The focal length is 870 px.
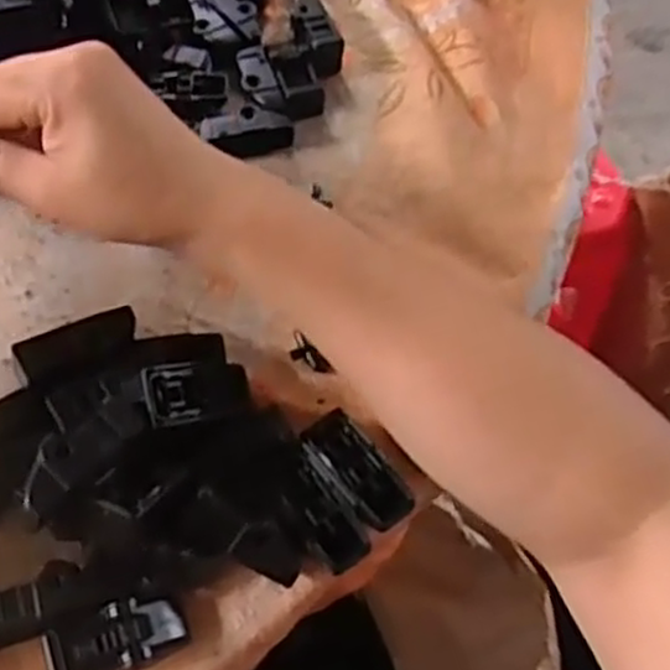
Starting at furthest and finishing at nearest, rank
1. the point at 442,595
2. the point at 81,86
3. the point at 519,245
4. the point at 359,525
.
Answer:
the point at 442,595 > the point at 519,245 > the point at 359,525 > the point at 81,86

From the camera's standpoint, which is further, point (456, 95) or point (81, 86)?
point (456, 95)

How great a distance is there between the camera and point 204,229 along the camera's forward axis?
0.318 m

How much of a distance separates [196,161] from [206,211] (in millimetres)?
19

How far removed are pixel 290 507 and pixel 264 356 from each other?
0.075 meters

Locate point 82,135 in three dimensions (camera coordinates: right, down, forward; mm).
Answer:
(-89, -70, 299)

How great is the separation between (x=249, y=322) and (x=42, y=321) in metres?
0.090

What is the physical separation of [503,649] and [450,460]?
0.232 metres

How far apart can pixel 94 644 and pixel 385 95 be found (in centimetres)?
29.6

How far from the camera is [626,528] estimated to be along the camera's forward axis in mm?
321

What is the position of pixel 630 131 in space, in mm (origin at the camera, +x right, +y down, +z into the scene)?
(419, -292, 1275)

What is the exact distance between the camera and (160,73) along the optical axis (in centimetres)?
42.6

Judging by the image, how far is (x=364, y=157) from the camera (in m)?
0.435

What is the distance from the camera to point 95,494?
0.289m

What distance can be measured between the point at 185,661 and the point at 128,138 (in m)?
0.189

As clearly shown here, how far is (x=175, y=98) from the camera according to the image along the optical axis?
42.2 cm

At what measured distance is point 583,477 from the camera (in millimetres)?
327

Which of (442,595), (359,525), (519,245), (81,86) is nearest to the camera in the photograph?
(81,86)

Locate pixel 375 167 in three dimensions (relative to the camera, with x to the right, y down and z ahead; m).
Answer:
(0.019, -0.083, 0.432)

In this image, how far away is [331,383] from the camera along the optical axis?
0.372m

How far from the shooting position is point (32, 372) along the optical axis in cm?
32.0

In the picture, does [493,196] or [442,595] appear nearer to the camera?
[493,196]
